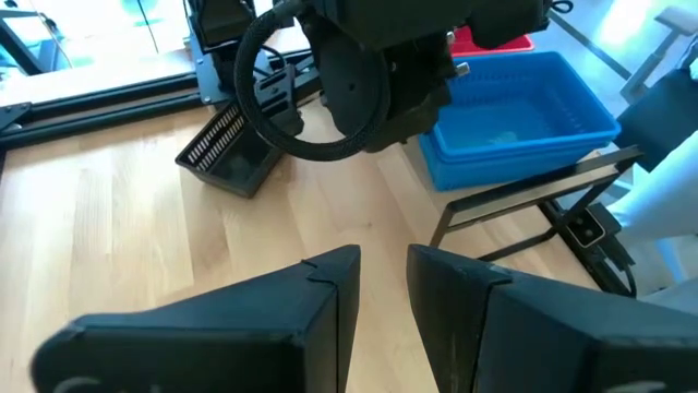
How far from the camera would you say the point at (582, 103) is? 34.3 centimetres.
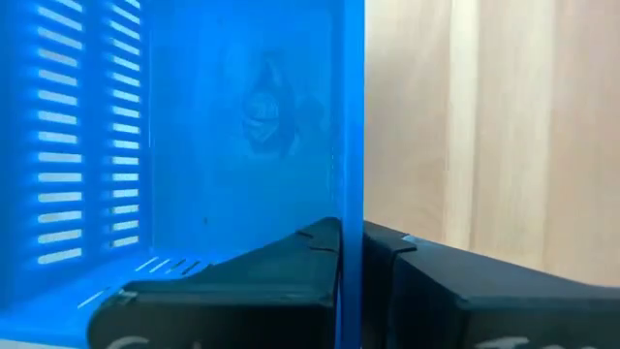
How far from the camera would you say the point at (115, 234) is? 16.7 centimetres.
